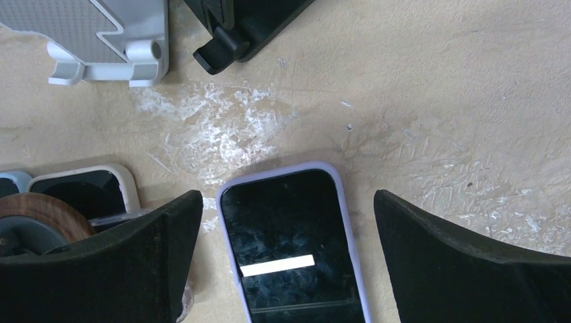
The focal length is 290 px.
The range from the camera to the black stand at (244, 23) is 159 mm.
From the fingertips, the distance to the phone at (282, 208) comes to 22 mm.
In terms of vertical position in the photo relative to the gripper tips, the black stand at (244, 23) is further up.
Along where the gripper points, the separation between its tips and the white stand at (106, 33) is 58 mm.
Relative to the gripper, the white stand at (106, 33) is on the left.
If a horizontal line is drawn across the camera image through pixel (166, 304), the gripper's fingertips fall above it.
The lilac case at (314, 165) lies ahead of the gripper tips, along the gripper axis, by 22 mm.
